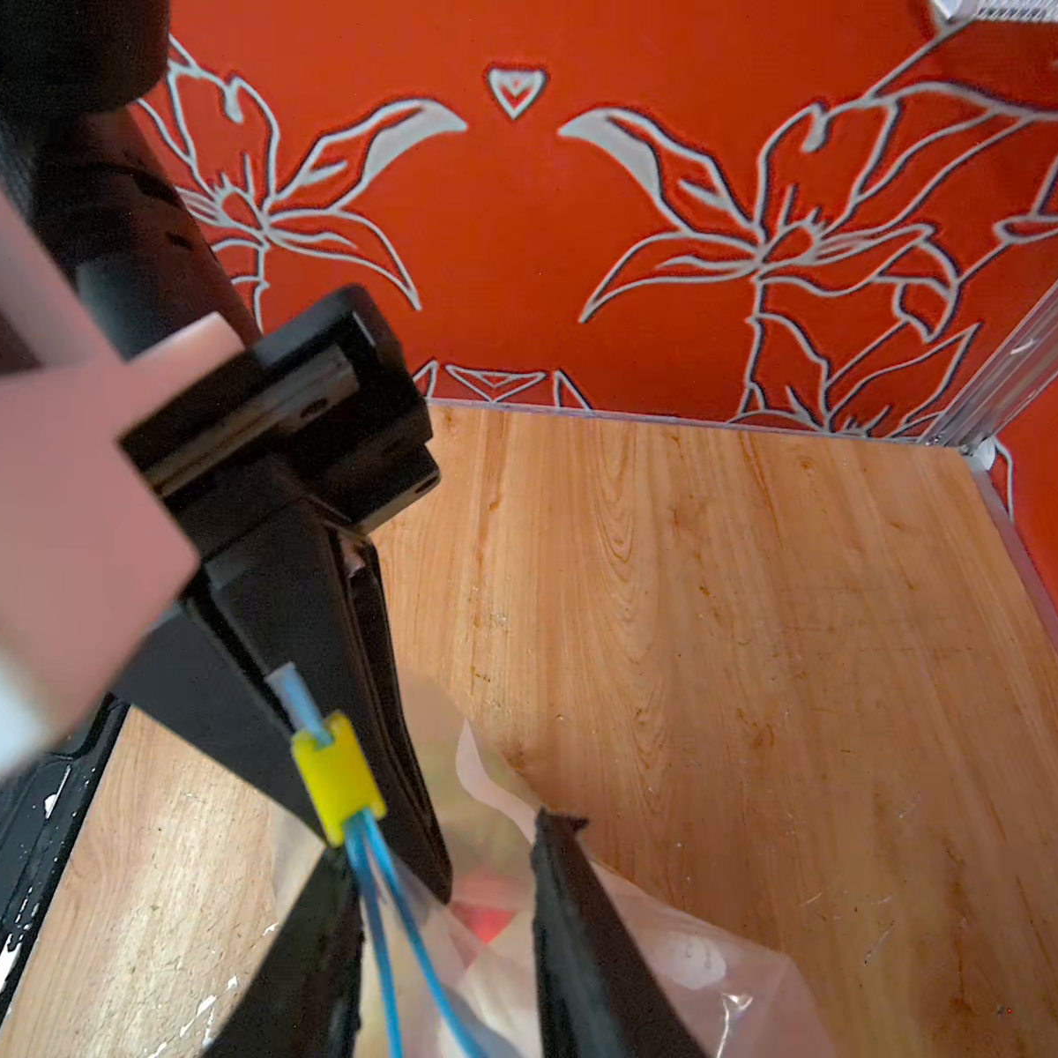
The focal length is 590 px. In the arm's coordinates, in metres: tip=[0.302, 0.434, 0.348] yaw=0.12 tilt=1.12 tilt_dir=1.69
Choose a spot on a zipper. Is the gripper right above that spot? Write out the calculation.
Zipper: at (370, 879)
Spot straight below the gripper: (441, 877)
Error right in the picture ≈ -0.011 m
Error up in the picture ≈ -0.004 m
Picture right, in the arm's axes = (cos(yaw), sin(yaw)) = (cos(0.12), sin(0.12)) = (0.993, 0.120)
Picture up, in the arm's axes = (-sin(yaw), cos(yaw)) = (-0.120, 0.993)
Move = error right · picture right + error up · picture up = -0.011 · (0.993, 0.120) + (-0.004) · (-0.120, 0.993) = (-0.010, -0.005) m
New position = tip + move = (0.302, 0.434) + (-0.010, -0.005) = (0.292, 0.429) m
Length of the move = √((-0.010)² + (-0.005)²) = 0.011 m
Lined up (within 0.02 m)? 0.011 < 0.02, so yes
